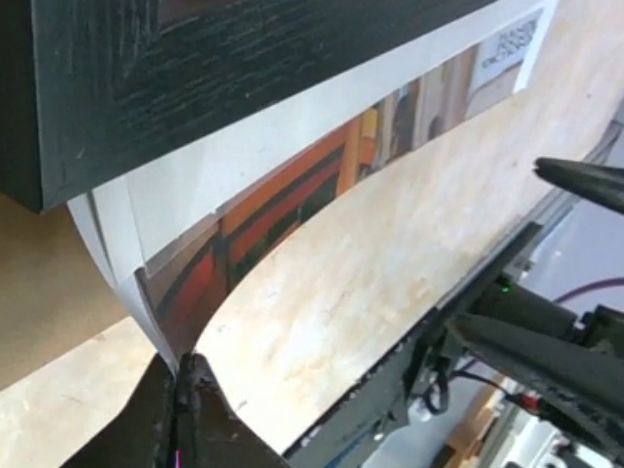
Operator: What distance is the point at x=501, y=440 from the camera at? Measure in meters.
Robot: 1.460m
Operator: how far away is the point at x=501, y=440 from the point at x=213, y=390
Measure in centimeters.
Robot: 144.5cm
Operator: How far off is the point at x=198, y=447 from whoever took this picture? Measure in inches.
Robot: 3.6in
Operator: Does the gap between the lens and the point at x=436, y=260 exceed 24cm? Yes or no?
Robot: Yes
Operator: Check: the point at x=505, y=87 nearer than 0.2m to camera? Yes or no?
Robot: No
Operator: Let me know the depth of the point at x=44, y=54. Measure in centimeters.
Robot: 8.0cm
